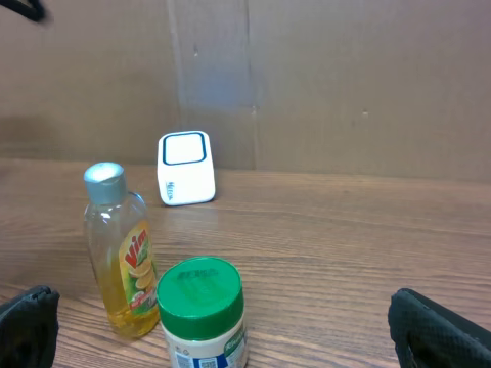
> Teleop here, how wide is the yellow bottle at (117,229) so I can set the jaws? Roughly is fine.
5 cm
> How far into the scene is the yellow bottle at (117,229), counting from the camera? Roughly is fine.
27 cm
